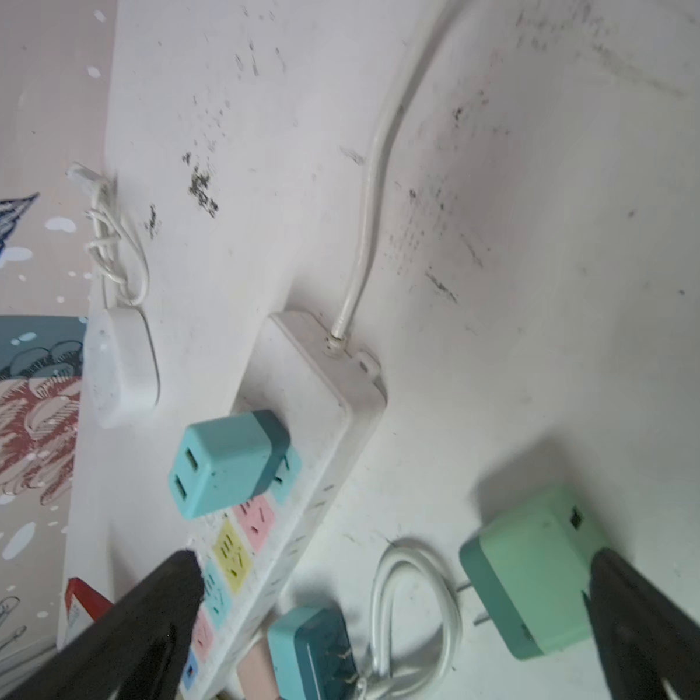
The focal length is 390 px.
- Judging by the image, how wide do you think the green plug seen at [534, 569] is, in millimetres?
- around 50 mm
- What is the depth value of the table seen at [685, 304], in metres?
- around 0.126 m
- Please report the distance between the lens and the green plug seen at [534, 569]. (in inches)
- around 5.3 in
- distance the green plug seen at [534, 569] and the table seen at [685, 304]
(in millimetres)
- around 96 mm
